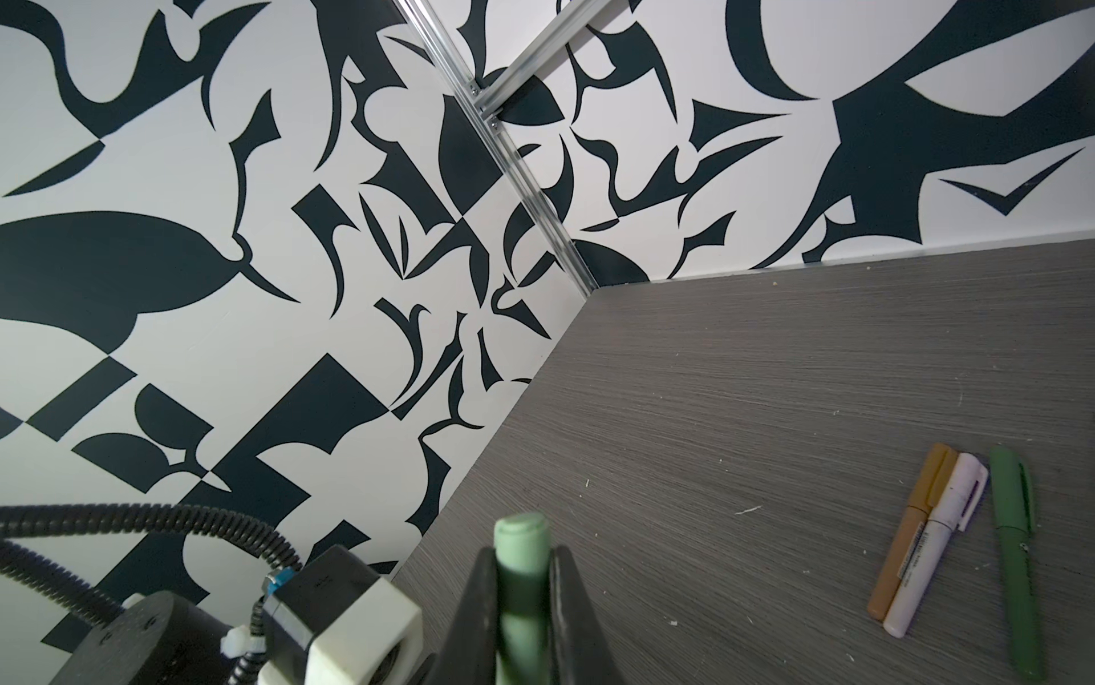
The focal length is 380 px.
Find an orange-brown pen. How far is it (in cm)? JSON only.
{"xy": [941, 460], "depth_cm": 29.0}
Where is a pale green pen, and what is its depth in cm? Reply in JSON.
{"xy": [522, 536], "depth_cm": 8.9}
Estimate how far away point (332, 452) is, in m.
0.61
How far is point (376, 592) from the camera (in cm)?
13.8
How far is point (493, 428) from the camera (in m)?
0.78
